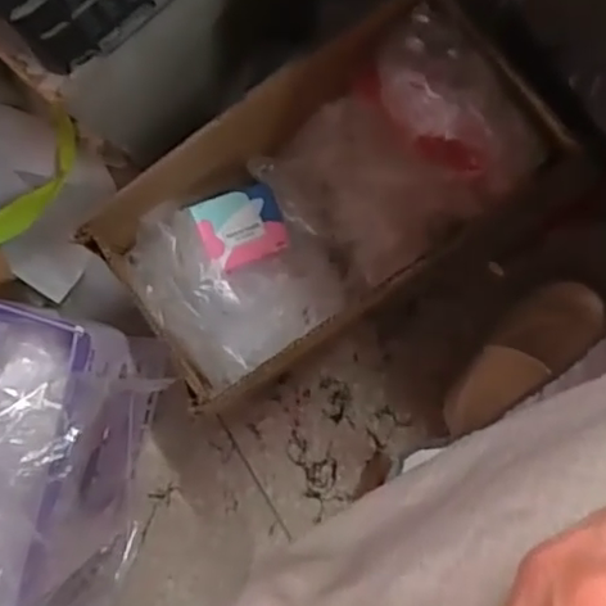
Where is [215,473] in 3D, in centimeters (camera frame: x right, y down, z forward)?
(-12.1, 23.2, 102.4)

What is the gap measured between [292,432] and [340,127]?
16.56 inches

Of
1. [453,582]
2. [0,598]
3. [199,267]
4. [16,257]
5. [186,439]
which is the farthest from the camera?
[186,439]

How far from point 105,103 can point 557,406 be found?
1.839 feet

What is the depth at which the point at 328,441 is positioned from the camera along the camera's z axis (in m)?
1.026

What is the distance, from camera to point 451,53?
711mm

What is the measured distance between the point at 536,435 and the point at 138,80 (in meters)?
0.587

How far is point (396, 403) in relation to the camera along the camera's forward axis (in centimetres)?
101.4

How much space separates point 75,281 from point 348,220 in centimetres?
43.6

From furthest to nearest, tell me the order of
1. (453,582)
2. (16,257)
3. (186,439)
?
(186,439) > (16,257) > (453,582)

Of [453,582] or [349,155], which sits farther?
[349,155]

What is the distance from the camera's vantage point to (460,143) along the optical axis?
733mm

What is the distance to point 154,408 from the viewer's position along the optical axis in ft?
3.386

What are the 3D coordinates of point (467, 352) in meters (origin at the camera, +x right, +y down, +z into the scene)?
(0.215, 0.063, 0.976)

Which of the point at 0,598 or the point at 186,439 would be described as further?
the point at 186,439

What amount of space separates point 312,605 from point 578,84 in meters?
0.781

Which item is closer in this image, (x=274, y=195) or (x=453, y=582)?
(x=453, y=582)

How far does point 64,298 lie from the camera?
105.1cm

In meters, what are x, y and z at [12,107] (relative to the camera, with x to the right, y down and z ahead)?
(-0.430, -0.290, 1.063)

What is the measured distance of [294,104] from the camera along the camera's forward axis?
2.613 feet

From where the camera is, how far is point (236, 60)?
95.3cm

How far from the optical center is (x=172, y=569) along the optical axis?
101.0 centimetres

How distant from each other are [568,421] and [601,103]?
679mm
